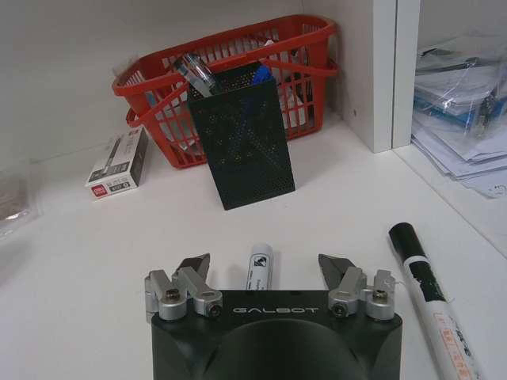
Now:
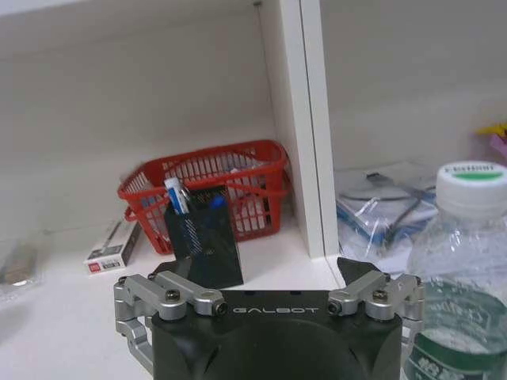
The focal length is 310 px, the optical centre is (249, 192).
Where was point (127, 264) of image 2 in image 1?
[138, 184]
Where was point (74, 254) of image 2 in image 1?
[72, 179]
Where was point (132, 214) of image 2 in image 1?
[136, 117]
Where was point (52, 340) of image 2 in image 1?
[64, 276]
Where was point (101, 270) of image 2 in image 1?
[108, 193]
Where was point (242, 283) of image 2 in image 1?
[293, 189]
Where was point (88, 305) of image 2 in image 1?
[100, 233]
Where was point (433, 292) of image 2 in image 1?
out of view
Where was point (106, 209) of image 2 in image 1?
[100, 126]
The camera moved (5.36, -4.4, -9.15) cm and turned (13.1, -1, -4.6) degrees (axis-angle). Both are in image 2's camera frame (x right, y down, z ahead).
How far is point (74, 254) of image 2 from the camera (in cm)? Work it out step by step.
In image 1: (72, 179)
Lens distortion: small
Without the rotation = (72, 179) rotated by (-13.1, 1, 4.6) degrees = (76, 236)
Parallax in y = 236 - 254 = -18 px
Pixels from centre = 236 - 192 = 44 px
Depth = (focal length * move down - pixels from centre * move ahead) / parallax = (310 * (-4.4) - 44 * (-9.15)) / (-18) = (-1364 - (-402.6)) / (-18) = -961.4 / (-18) = 53.4 cm
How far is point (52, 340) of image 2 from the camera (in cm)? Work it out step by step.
In image 1: (64, 276)
Lens distortion: small
Without the rotation = (64, 276) rotated by (-13.1, 1, 4.6) degrees = (46, 340)
Parallax in x = 46 - 52 = -6 px, too small to triangulate
Estimated depth: about 35.1 cm
